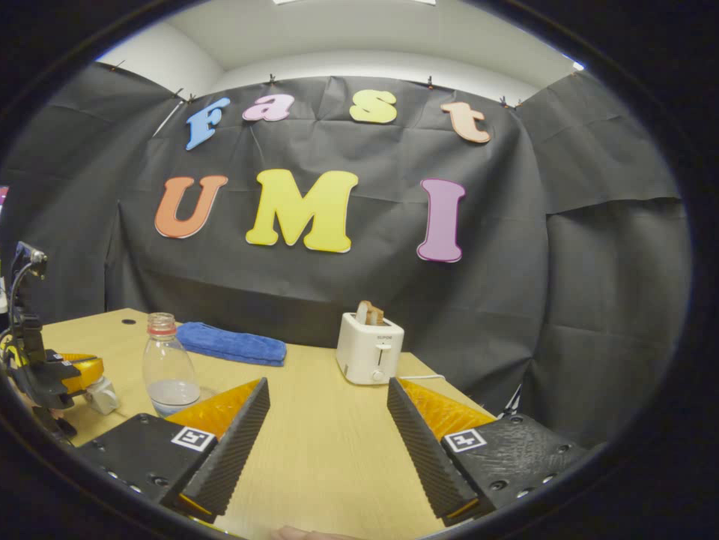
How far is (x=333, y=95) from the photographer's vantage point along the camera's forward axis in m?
0.82

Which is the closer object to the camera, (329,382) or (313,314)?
(329,382)

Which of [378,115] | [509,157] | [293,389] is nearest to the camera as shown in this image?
[293,389]

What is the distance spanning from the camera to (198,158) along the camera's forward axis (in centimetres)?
79.4

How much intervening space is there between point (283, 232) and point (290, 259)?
102 millimetres

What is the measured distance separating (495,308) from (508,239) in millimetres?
249

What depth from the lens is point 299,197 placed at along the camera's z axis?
2.502 ft

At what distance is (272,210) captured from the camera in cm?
75.7

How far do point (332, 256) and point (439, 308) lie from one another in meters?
0.38

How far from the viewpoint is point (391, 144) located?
78.0cm

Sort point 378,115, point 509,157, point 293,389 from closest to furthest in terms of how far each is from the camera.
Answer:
point 293,389 → point 509,157 → point 378,115

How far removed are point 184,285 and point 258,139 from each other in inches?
28.18

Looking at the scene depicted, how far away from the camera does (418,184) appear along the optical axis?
0.74m

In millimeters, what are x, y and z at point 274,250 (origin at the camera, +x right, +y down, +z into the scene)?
(-274, -72, 746)

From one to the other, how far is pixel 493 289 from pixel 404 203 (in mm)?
414

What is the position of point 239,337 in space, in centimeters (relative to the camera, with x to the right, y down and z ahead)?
(-37.1, 23.9, 66.0)

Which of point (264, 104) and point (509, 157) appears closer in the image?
point (509, 157)

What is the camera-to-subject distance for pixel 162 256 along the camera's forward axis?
729 millimetres

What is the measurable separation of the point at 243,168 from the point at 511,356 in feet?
3.96

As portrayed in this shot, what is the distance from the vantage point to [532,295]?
2.023 ft

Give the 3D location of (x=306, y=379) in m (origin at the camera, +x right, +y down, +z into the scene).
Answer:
(-0.120, 0.296, 0.514)

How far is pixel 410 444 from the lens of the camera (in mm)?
86

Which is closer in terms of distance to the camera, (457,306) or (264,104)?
(457,306)
